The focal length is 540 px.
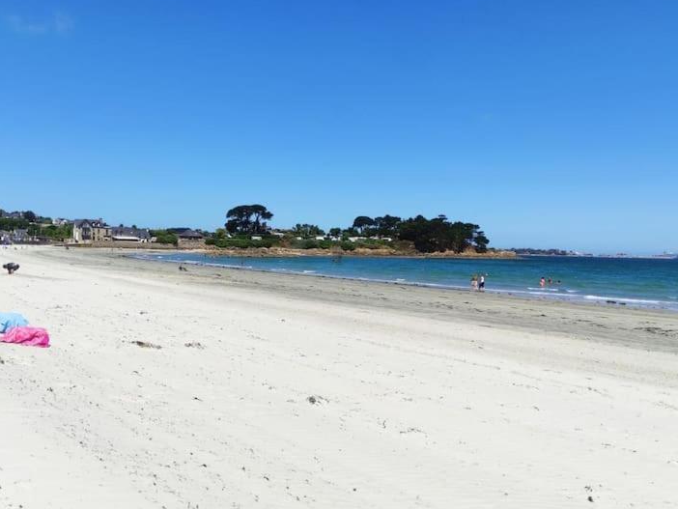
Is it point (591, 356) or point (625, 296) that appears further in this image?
point (625, 296)

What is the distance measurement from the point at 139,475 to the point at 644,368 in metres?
12.2

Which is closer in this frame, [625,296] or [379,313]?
[379,313]

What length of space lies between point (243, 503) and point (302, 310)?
1630cm

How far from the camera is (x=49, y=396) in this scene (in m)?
6.61

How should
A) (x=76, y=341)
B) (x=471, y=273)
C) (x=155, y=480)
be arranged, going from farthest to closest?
(x=471, y=273) → (x=76, y=341) → (x=155, y=480)

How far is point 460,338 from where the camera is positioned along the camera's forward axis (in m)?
15.7

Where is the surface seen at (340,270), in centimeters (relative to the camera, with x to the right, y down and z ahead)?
(12, 214, 6757)

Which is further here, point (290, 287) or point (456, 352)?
point (290, 287)

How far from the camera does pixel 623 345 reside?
1649 centimetres

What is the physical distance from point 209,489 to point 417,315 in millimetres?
17501

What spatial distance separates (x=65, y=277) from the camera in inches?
1130

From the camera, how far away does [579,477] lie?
602 centimetres

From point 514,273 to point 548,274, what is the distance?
4.38 m

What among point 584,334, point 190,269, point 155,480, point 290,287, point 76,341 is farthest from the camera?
point 190,269

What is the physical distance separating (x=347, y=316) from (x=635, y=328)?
11181 mm

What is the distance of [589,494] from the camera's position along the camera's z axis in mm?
5622

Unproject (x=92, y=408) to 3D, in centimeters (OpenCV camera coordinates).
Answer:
(-309, 192, 647)

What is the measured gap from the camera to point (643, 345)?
16788 mm

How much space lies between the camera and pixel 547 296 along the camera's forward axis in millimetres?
37495

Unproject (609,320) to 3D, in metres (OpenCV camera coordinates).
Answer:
(11.69, 2.88, 23.63)

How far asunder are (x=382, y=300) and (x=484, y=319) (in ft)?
23.3

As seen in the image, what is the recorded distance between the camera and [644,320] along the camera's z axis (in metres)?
24.2
